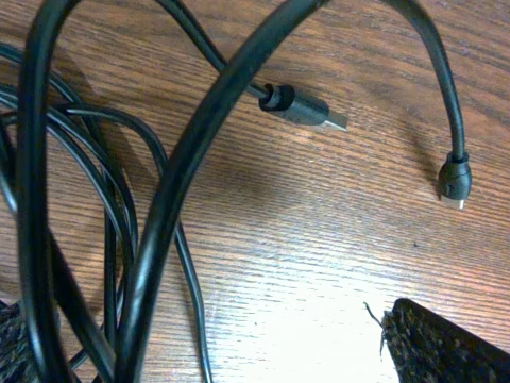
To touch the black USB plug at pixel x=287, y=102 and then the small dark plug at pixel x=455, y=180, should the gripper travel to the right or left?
right
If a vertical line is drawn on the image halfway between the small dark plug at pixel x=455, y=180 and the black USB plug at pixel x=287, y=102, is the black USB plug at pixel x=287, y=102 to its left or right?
left
